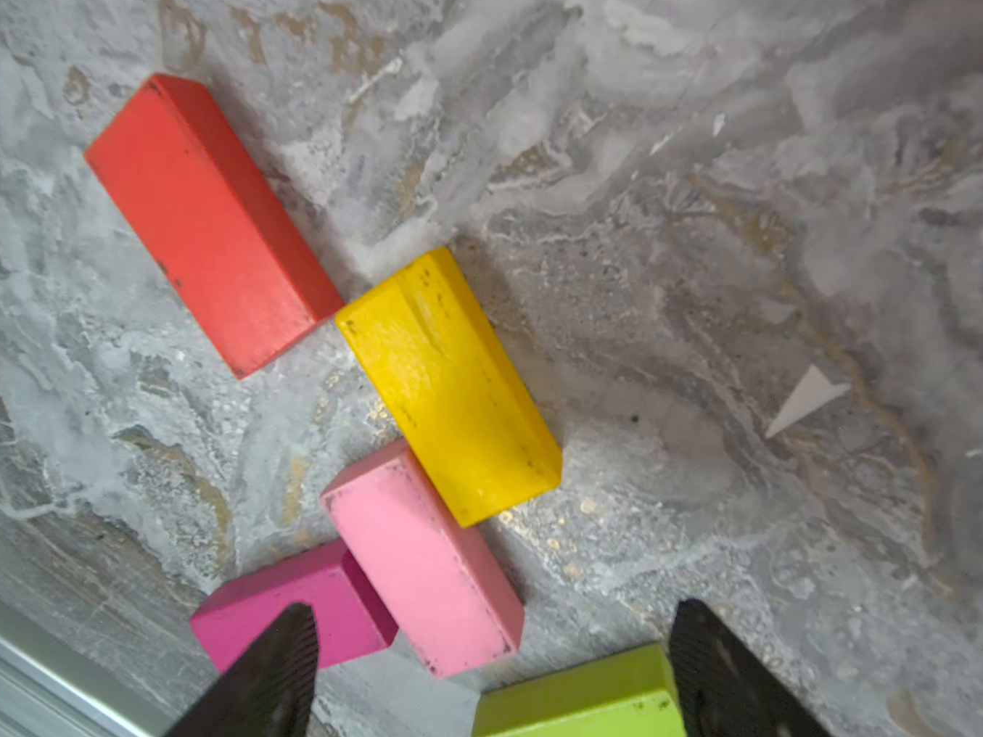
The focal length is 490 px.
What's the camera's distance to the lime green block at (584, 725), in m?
0.132 m
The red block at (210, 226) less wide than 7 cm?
yes
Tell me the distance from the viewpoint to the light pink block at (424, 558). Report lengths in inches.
5.0 in
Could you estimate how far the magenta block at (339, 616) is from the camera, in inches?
5.4 in
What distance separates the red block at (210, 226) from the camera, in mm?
113 mm
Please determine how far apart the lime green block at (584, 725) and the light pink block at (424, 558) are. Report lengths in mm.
62 mm
